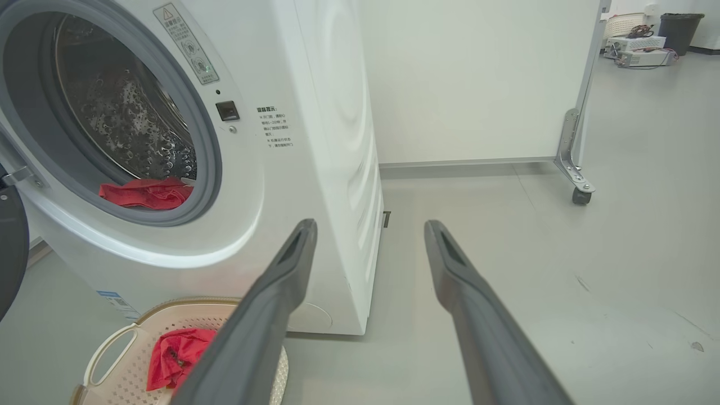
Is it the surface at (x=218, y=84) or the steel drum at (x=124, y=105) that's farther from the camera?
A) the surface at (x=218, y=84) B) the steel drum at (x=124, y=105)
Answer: B) the steel drum at (x=124, y=105)
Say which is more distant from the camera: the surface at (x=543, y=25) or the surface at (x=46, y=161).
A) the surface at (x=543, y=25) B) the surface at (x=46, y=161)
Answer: A) the surface at (x=543, y=25)
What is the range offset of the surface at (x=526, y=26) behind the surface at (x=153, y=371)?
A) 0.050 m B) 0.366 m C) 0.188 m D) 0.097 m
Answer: C) 0.188 m
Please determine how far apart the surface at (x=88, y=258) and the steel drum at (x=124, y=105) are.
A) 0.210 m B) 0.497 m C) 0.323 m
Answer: C) 0.323 m
